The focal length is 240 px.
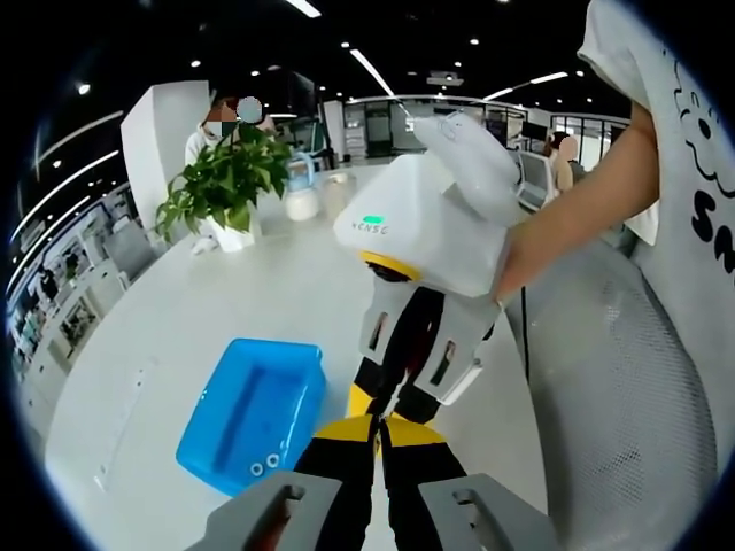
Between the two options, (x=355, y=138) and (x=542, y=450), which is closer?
(x=542, y=450)

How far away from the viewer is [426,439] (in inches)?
3.28

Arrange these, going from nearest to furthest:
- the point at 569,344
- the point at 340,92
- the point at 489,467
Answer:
the point at 489,467 → the point at 569,344 → the point at 340,92

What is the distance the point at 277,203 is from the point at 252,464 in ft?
3.203

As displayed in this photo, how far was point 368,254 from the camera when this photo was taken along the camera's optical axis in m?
0.097

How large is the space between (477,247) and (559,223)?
0.349 ft

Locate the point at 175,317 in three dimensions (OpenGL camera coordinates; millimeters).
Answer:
(-445, -46, -382)

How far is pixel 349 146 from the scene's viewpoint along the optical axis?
467.2 cm

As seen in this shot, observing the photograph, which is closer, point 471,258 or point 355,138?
point 471,258

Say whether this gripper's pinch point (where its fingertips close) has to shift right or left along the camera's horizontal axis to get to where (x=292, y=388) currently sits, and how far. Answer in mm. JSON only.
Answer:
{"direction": "left", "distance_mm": 108}

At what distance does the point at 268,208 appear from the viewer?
0.881m

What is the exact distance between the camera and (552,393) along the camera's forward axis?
211mm

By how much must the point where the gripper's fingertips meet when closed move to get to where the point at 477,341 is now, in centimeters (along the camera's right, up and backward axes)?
(5.0, 3.3, -0.8)

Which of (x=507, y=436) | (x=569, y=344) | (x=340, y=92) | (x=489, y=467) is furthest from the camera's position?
(x=340, y=92)

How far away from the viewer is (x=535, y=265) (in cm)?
14.3

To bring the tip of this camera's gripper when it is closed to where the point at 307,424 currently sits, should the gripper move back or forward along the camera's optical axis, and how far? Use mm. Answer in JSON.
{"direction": "forward", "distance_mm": 93}

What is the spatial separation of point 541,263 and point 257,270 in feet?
1.694

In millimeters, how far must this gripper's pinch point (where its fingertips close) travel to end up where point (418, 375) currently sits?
33

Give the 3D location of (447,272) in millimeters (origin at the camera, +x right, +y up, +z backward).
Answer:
(26, 9, -92)

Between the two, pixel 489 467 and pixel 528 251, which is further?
pixel 489 467

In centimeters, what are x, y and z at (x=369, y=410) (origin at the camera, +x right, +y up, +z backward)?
(-0.8, -8.0, -15.6)

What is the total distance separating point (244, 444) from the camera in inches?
7.75

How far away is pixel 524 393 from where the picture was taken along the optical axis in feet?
0.736

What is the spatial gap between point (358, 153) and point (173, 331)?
551.8cm

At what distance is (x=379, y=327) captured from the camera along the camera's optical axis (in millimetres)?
162

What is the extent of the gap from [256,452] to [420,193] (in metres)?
0.274

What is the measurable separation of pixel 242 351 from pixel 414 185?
27.2 cm
